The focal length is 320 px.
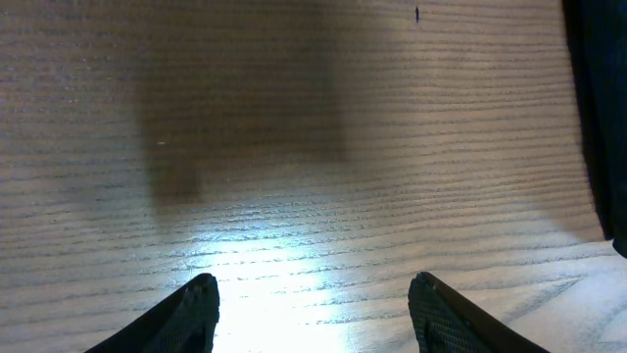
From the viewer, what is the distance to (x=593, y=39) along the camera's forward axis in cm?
15.5

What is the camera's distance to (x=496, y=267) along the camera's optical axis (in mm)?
171

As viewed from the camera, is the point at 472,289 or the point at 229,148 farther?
the point at 472,289

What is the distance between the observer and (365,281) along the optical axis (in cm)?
15.1

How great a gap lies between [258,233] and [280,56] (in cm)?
7.2

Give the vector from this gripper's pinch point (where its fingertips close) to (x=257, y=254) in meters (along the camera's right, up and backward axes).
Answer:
(-0.024, 0.001, -0.040)

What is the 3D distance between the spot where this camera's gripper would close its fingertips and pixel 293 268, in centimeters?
4.6

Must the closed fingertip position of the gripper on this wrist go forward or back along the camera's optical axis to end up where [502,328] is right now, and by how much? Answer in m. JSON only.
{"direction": "back", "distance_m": 0.034}

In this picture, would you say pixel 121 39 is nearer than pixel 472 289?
Yes

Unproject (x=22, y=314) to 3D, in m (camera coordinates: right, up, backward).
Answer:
(-0.108, -0.050, -0.116)

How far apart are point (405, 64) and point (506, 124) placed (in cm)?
6.3

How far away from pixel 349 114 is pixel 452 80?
0.052 meters

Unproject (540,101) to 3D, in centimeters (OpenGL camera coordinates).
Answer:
(11.4, 3.8, -16.0)

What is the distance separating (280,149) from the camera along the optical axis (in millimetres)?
130

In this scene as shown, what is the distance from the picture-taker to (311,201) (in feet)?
0.450

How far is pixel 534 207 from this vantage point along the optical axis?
0.562ft

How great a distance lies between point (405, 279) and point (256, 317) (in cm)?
7.3

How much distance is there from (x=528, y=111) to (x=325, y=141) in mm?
108

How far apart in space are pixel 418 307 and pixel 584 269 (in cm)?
16.8

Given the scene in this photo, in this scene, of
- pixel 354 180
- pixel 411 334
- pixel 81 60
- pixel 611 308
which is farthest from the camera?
pixel 611 308

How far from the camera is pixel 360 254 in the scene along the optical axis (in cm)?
14.8

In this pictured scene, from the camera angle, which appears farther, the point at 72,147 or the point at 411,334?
the point at 411,334

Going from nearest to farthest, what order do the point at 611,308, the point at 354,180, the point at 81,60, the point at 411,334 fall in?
the point at 81,60 < the point at 354,180 < the point at 411,334 < the point at 611,308

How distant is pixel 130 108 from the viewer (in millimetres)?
113

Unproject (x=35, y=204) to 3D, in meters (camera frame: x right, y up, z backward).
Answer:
(-0.099, -0.010, -0.111)

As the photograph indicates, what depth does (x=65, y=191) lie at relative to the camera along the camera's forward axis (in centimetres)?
11.3

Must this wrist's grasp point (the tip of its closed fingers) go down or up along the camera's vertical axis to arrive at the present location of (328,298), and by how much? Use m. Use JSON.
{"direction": "down", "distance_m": 0.023}
